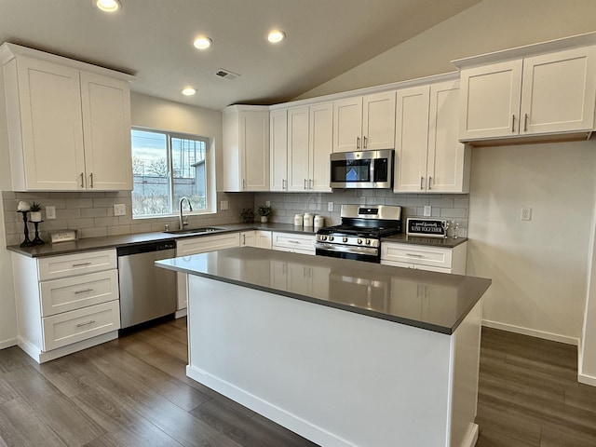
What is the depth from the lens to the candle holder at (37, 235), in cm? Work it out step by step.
Edge pixels: (37, 221), (37, 245)
Physical span parallel to the image plane ≈ 20.3 cm
Span in the image = 245 - 221 = 24 px
Focal length ≈ 350 px
Depth = focal length * physical span / span in the image = 350 * 20.3 / 24 = 296.0 cm
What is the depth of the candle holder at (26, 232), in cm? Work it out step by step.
Edge pixels: (24, 210), (26, 247)
Physical span parallel to the image plane ≈ 31.1 cm
Span in the image = sqrt((26 - 24)^2 + (247 - 210)^2) = 37 px
Depth = focal length * physical span / span in the image = 350 * 31.1 / 37 = 294.2 cm
